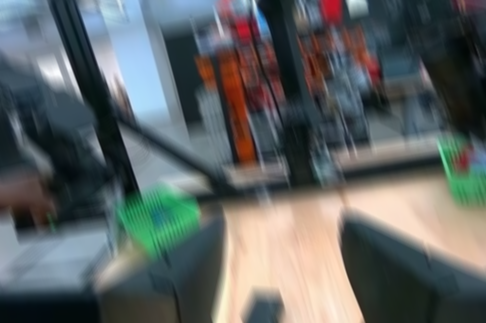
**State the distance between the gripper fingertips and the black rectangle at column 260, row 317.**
26.2 cm, roughly.

